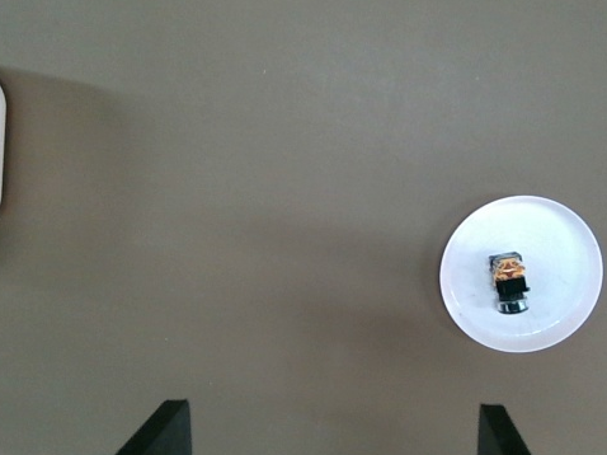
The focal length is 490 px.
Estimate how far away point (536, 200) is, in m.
0.554
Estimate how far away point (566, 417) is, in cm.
60.9
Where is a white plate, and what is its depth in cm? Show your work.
Location: (536, 228)
Opposite edges: (441, 273), (602, 273)
Size in the image = 602 - 441 = 161 px
Physical size ~ 18.4 cm
Depth = focal length * physical size / size in the image = 490 * 18.4 / 161 = 56.0 cm
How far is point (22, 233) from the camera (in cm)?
61.2
